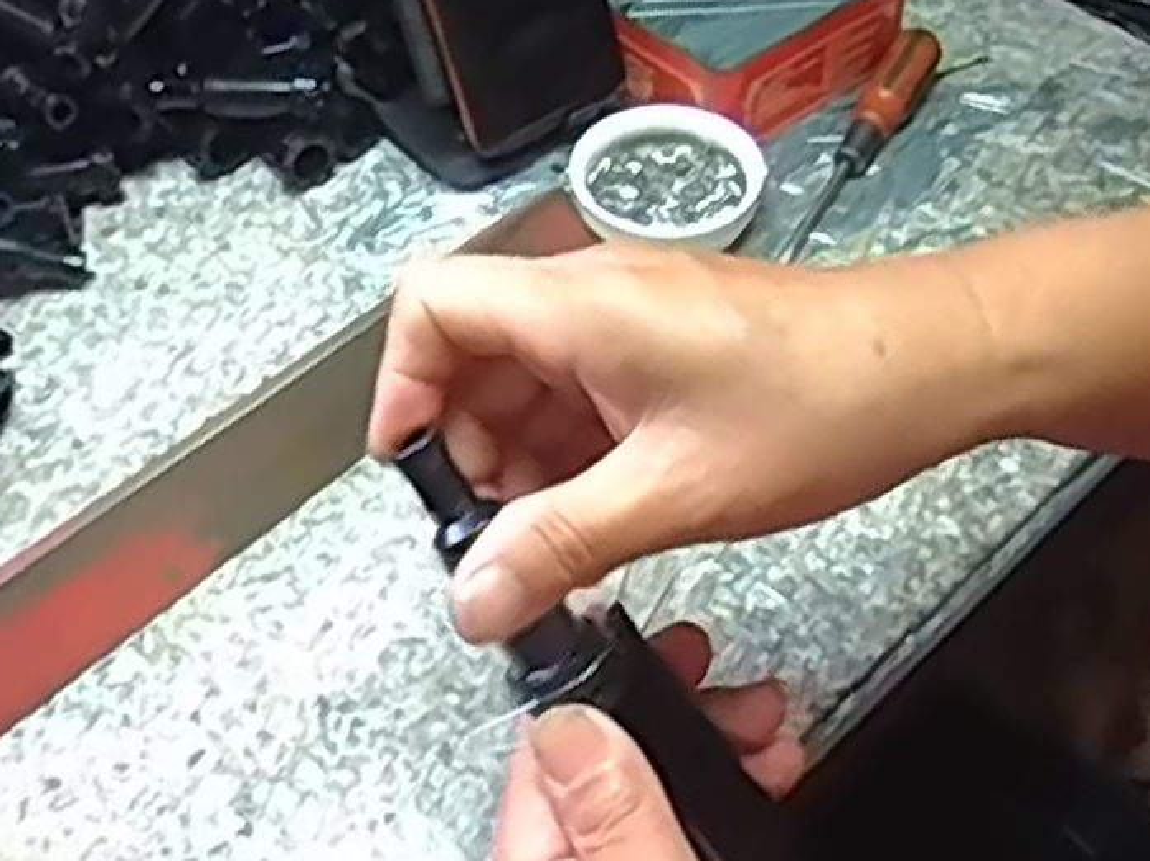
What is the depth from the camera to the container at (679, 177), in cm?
51.3
